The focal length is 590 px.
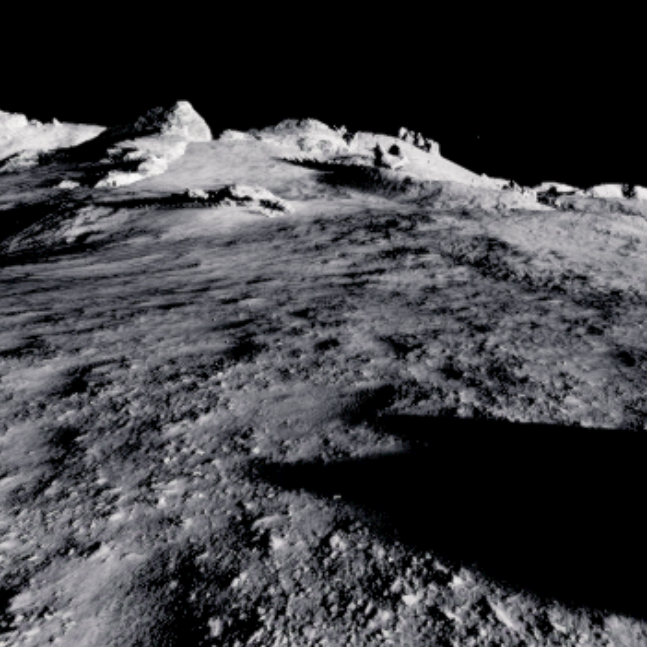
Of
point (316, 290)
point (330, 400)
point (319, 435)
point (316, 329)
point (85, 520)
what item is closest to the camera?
point (85, 520)

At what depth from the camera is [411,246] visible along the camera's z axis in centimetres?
2482

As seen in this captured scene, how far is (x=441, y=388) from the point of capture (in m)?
6.42

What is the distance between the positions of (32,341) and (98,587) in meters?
5.86

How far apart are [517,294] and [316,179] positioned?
57.7 metres

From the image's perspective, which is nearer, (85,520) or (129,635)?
(129,635)

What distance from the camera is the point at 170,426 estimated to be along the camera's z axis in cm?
532

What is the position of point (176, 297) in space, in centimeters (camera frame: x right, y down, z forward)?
(-302, -59, 1254)

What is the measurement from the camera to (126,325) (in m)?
9.48

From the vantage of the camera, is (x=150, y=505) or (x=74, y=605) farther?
(x=150, y=505)

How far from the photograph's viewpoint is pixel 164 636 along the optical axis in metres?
2.85

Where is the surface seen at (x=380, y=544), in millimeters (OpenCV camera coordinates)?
(348, 1270, 3529)

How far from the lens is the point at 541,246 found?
88.4 ft

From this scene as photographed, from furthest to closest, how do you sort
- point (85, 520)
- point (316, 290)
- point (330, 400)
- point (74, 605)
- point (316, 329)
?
point (316, 290), point (316, 329), point (330, 400), point (85, 520), point (74, 605)

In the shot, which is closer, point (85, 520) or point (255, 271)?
point (85, 520)

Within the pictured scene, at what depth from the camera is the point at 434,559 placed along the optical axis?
11.1 ft

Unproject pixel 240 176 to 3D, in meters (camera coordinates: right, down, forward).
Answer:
(-9.04, -16.67, 65.61)

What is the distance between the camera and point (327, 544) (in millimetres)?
3538

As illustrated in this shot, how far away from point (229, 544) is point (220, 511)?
389 mm

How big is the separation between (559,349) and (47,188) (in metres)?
55.9

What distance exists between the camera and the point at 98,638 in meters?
2.85

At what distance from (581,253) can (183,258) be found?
673 inches

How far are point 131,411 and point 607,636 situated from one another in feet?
14.0
